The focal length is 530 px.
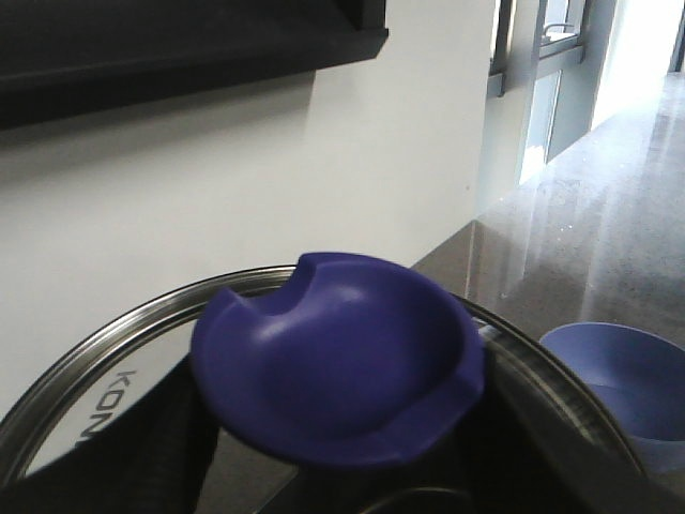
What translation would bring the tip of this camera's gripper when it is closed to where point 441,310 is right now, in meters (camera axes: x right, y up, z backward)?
(0.023, 0.016, -0.004)

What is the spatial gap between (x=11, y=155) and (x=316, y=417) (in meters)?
0.275

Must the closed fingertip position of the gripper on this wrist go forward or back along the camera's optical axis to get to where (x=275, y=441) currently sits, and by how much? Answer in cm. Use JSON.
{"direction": "back", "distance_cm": 2.6}

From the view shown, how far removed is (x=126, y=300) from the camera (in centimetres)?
38.0

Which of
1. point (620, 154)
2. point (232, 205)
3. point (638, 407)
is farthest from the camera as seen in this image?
point (620, 154)

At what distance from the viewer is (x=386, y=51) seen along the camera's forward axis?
54.6 cm

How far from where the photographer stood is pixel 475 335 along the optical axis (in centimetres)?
11.3

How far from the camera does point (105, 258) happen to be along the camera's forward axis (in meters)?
0.358

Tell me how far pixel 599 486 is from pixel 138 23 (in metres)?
0.287

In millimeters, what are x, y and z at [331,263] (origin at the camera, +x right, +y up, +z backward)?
(-3, -7, -131)

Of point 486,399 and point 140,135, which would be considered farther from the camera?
point 140,135

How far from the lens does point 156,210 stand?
0.380m

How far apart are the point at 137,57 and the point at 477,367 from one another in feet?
0.797

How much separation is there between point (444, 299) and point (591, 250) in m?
0.746

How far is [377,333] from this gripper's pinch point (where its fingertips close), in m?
0.014

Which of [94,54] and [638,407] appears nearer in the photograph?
[94,54]

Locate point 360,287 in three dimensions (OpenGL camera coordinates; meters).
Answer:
(0.004, -0.013, -0.129)

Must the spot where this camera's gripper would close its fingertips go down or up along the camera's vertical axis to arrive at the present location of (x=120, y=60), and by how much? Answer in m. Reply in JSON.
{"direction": "up", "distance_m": 0.120}

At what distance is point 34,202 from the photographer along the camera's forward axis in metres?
0.312

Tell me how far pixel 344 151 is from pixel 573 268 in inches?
15.65

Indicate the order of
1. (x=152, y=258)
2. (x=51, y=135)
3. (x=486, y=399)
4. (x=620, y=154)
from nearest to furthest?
1. (x=486, y=399)
2. (x=51, y=135)
3. (x=152, y=258)
4. (x=620, y=154)

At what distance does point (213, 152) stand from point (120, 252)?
10.1cm

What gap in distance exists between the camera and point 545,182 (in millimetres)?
1030

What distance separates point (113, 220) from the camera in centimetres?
35.5

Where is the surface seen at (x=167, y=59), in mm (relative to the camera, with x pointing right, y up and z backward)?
(-93, 93, -282)

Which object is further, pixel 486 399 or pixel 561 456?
pixel 486 399

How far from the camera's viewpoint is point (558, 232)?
0.834 meters
